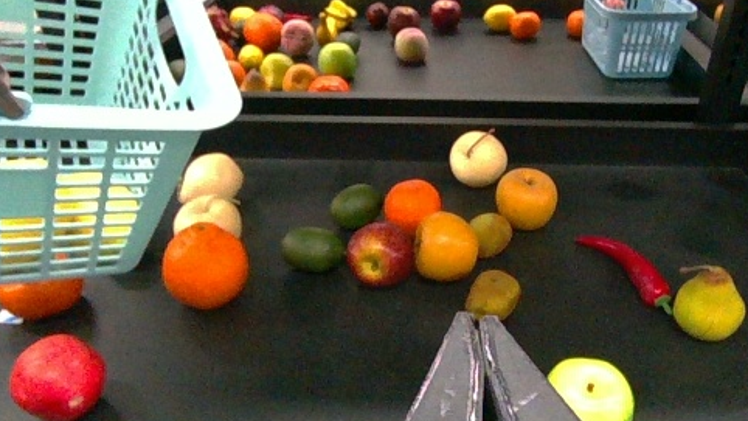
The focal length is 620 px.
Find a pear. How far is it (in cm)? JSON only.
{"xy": [709, 302], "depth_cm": 68.2}
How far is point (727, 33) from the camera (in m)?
1.006
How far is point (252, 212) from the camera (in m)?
0.933
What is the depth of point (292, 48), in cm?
161.8
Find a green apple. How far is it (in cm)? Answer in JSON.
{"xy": [593, 392], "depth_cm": 56.0}
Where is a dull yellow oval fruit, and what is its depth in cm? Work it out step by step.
Pixel: (494, 292)
Edge pixels: (473, 286), (516, 307)
Apparent size = √((516 − 473)² + (307 − 286)²) = 48 px
Actual size ≈ 5.5 cm
Depth = focal length × actual size ÷ apparent size = 620 × 5.5 ÷ 48 = 71.0 cm
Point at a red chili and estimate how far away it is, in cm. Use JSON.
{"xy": [646, 278], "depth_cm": 76.7}
